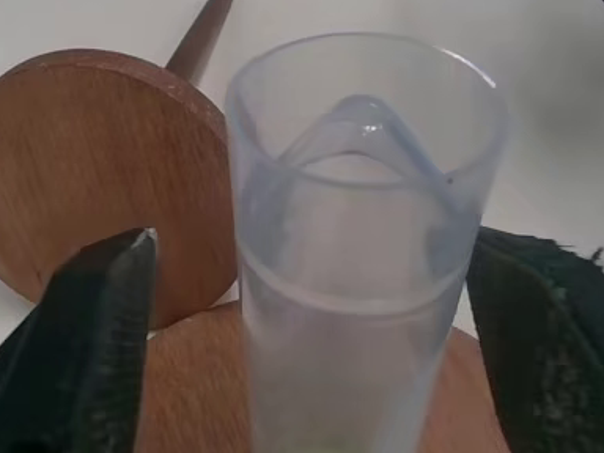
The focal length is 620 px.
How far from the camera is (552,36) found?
1.130 feet

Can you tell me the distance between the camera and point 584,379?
6.7 centimetres

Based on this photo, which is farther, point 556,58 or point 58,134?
point 556,58

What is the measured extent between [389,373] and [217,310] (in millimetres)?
111

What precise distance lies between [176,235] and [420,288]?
0.113m

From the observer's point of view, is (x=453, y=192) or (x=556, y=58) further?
(x=556, y=58)

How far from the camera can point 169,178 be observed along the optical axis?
0.547 ft

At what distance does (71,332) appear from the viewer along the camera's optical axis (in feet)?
0.226

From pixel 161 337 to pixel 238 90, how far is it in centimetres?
11.4

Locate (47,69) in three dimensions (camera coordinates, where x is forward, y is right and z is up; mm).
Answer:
(153, -65, 40)

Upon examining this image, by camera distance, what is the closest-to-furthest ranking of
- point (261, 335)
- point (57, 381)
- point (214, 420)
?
point (57, 381)
point (261, 335)
point (214, 420)

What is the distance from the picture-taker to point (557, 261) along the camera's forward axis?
0.081m

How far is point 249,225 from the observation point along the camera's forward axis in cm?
7.4

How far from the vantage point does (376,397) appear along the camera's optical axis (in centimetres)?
8.5

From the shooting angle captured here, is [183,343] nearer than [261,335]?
No

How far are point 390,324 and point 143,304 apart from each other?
0.037m

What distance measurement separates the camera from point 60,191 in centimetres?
17.1

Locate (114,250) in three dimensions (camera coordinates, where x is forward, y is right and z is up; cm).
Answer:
(8.9, -2.7, -0.4)

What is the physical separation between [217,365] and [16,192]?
0.075 meters

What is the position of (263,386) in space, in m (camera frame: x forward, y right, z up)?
(0.091, -0.006, -0.023)

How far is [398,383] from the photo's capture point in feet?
0.278

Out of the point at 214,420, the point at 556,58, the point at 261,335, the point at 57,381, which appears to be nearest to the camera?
the point at 57,381

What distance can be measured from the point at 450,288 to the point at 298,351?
0.068 ft
